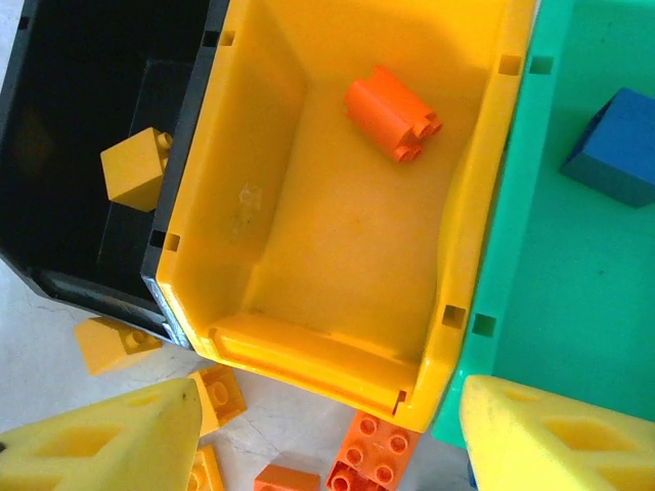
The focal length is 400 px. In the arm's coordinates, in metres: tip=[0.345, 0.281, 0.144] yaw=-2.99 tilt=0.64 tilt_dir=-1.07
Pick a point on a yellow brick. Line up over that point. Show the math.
Yellow brick: at (135, 169)
Going straight down, the gripper lands at: (387, 344)
Error right in the picture ≈ -0.136 m
Error up in the picture ≈ 0.098 m
Picture right, in the arm's axes = (cos(yaw), sin(yaw)) = (cos(-2.99), sin(-2.99)) = (-0.989, -0.151)
Picture up, in the arm's axes = (-sin(yaw), cos(yaw)) = (0.151, -0.989)
Move = error right × picture right + error up × picture up = -0.136 × (-0.989, -0.151) + 0.098 × (0.151, -0.989) = (0.149, -0.076) m
Target = tip + move = (0.345, 0.281) + (0.149, -0.076) = (0.494, 0.205) m
Length of the move = √(0.149² + (-0.076)²) = 0.167 m
Lined up before moving (within 0.02 m)? 0.167 ≥ 0.02, so no
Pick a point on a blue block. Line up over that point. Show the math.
Blue block: at (614, 148)
Going straight down, the gripper lands at: (387, 344)
Error right in the picture ≈ 0.100 m
Error up in the picture ≈ 0.084 m
Picture right, in the arm's axes = (cos(yaw), sin(yaw)) = (cos(-2.99), sin(-2.99)) = (-0.989, -0.151)
Picture up, in the arm's axes = (-sin(yaw), cos(yaw)) = (0.151, -0.989)
Move = error right × picture right + error up × picture up = 0.100 × (-0.989, -0.151) + 0.084 × (0.151, -0.989) = (-0.086, -0.098) m
Target = tip + move = (0.345, 0.281) + (-0.086, -0.098) = (0.259, 0.183) m
Length of the move = √((-0.086)² + (-0.098)²) = 0.130 m
Lined up before moving (within 0.02 m)? 0.130 ≥ 0.02, so no
